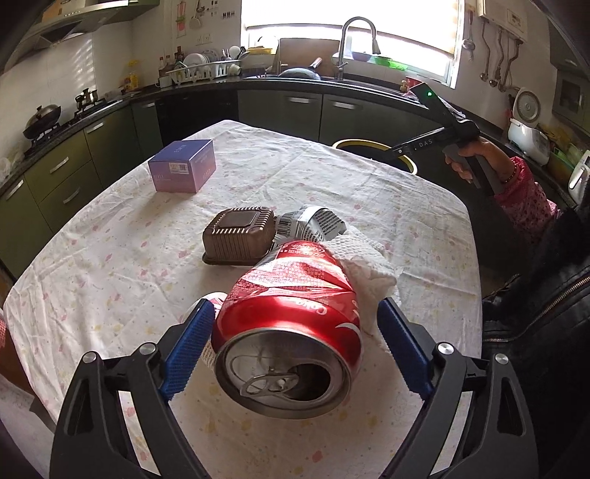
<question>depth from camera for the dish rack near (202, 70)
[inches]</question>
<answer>about 40.2 in</answer>
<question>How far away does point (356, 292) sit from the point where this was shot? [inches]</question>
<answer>about 5.2 in</answer>
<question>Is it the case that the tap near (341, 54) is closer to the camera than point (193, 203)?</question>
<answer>nope</answer>
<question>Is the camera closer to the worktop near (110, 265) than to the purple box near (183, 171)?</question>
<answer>yep</answer>
